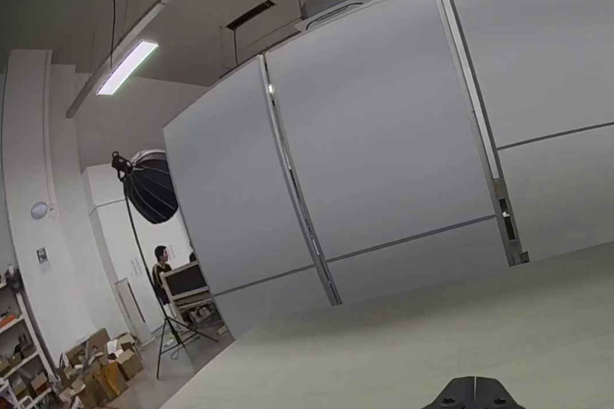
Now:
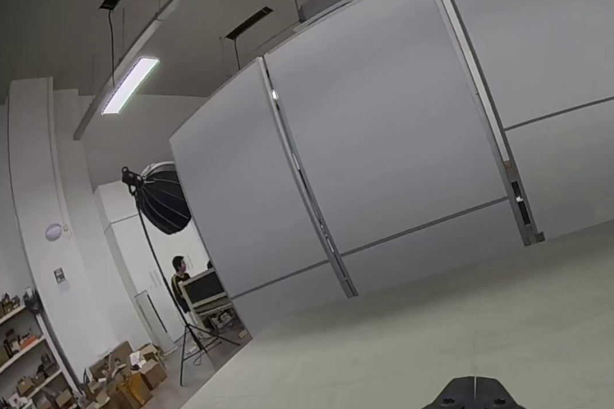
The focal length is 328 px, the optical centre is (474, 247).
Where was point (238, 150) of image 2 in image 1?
[231, 147]
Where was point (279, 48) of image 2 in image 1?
[280, 46]
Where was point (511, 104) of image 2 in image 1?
[505, 123]
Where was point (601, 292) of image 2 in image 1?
[583, 317]
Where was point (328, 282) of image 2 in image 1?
[312, 287]
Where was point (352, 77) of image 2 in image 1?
[351, 83]
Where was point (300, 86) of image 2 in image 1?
[299, 85]
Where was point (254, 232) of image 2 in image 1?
[241, 230]
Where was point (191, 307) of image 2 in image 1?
[171, 299]
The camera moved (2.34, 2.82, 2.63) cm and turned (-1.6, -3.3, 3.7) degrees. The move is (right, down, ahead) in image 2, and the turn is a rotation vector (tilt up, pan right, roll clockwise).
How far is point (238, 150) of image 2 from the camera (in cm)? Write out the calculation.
Same point in image 1: (231, 147)
Lens distortion: too large to triangulate
Depth: about 151.1 cm
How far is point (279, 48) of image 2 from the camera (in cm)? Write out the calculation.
Same point in image 1: (280, 46)
Lens distortion: too large to triangulate
Depth: about 134.6 cm
